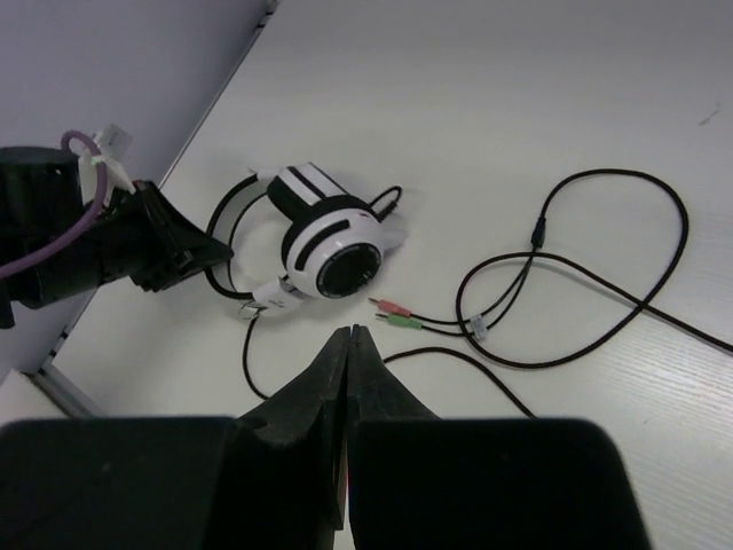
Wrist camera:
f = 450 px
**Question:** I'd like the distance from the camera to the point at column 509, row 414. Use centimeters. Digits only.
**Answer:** 35.9

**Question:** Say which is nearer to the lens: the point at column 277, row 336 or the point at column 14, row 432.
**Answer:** point at column 14, row 432

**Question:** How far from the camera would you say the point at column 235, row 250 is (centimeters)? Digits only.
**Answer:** 56.1

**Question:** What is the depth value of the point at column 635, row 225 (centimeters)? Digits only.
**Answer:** 37.6

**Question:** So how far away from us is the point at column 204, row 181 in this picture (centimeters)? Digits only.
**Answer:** 64.3

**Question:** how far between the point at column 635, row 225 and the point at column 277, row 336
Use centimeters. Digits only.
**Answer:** 35.4

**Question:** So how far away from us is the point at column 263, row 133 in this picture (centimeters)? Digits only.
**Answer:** 63.1

